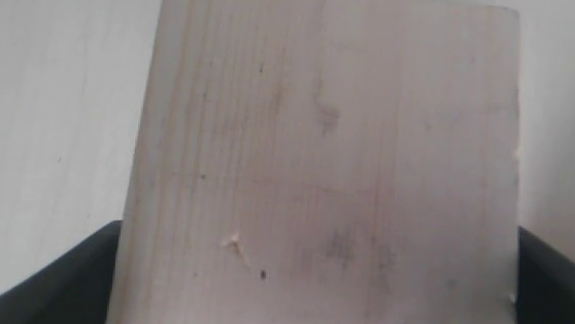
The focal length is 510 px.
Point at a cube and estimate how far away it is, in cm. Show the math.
Pixel: (322, 148)
Endpoints: (132, 164), (517, 204)
Size in the image = √((517 − 132)² + (204 − 164)²) = 387 px
Actual size ≈ 7.3 cm
Depth = focal length × actual size / size in the image = 510 × 7.3 / 387 = 9.6 cm
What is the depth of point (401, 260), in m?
0.093
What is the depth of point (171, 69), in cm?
9.9
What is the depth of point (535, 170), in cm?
18.0
